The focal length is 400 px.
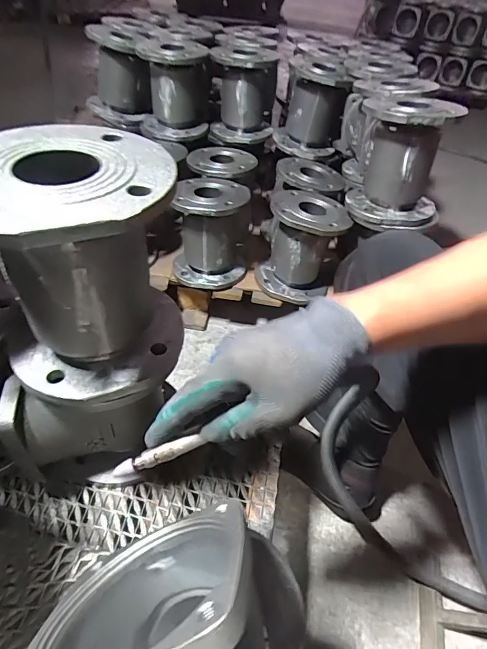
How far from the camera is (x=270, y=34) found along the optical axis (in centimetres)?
105.4

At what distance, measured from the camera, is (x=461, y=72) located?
2232 mm

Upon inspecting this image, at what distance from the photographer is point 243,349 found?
292 millimetres

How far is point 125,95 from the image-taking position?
1.04 meters

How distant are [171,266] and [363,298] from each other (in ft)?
2.43

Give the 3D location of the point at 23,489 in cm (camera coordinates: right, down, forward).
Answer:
(-29.0, 21.7, 52.8)

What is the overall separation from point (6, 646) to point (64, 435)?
211 mm

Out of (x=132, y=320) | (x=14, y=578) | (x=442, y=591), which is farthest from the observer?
(x=442, y=591)

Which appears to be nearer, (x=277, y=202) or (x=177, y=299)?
(x=277, y=202)

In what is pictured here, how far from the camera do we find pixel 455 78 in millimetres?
2245

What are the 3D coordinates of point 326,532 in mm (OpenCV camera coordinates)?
(148, 372, 714)

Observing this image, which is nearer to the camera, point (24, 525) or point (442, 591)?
point (24, 525)

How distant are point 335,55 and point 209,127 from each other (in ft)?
1.22

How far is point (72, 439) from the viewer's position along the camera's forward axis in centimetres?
47.3

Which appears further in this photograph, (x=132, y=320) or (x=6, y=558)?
(x=6, y=558)

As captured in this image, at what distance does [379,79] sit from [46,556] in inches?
41.72

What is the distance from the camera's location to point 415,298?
11.71 inches

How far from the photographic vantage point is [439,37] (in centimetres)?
205.3

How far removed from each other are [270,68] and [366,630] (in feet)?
3.75

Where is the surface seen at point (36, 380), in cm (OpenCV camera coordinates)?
(-20.3, 5.5, 39.1)

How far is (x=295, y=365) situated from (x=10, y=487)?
1.532 feet

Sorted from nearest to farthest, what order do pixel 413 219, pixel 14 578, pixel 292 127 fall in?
pixel 14 578
pixel 413 219
pixel 292 127

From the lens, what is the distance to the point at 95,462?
544 millimetres
